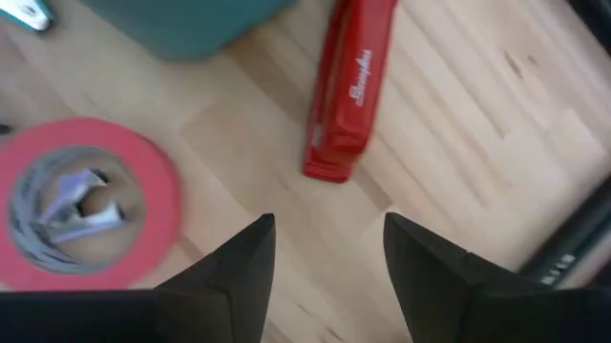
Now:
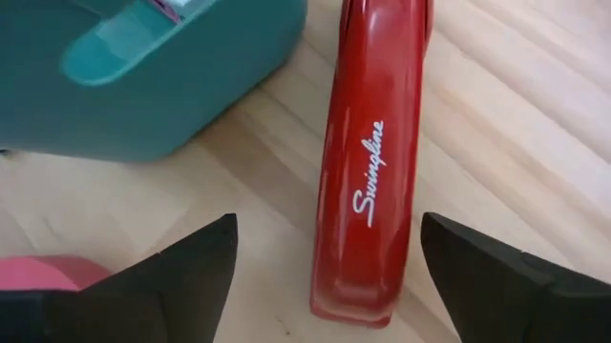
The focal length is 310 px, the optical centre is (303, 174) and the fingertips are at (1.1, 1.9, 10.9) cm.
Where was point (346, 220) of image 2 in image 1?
[344, 100]
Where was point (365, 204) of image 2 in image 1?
[356, 93]
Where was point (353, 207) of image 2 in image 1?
[349, 94]
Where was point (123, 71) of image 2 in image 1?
out of view
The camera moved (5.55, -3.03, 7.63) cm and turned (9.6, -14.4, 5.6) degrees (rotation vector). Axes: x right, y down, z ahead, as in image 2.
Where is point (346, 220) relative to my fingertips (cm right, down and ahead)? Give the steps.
Same point in image 1: (344, 100)
Lens distortion: small
Corrected for the turn = (344, 100) rotated by (-9.6, 14.4, -5.6) degrees = (420, 143)
Parallax in y = 143 − 220 = -77 px
Pixels from centre = 143 − 174 = -31 px
Depth = (focal length × move down − pixels from centre × move ahead) / parallax = (310 × (-3.03) − (-31) × 7.63) / (-77) = (-939.3 − (-236.53)) / (-77) = -702.77 / (-77) = 9.1 cm
Right of the camera = (x − centre x) × depth / focal length = (346 − 303) × 9.1 / 310 = 1.3 cm
Down from the camera = (y − centre y) × depth / focal length = (220 − 174) × 9.1 / 310 = 1.4 cm
Offset = (right, down, depth) − fingertips = (1.3, 1.4, 9.1) − (1.1, 1.9, 10.9) = (0.2, -0.5, -1.8) cm
Would the fingertips close on that exact spot? maybe
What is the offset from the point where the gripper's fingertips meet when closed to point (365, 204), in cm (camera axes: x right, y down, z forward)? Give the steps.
Same point in image 1: (356, 93)
Lens distortion: small
Corrected for the turn = (356, 93) rotated by (-9.6, 14.4, -5.6) degrees = (432, 134)
Parallax in y = 134 − 204 = -70 px
Pixels from centre = 134 − 174 = -40 px
Depth = (focal length × move down − pixels from centre × move ahead) / parallax = (310 × (-3.03) − (-40) × 7.63) / (-70) = (-939.3 − (-305.2)) / (-70) = -634.1 / (-70) = 9.1 cm
Right of the camera = (x − centre x) × depth / focal length = (365 − 303) × 9.1 / 310 = 1.8 cm
Down from the camera = (y − centre y) × depth / focal length = (204 − 174) × 9.1 / 310 = 0.9 cm
Offset = (right, down, depth) − fingertips = (1.8, 0.9, 9.1) − (1.1, 1.9, 10.9) = (0.7, -1.0, -1.8) cm
Would the fingertips close on that exact spot? maybe
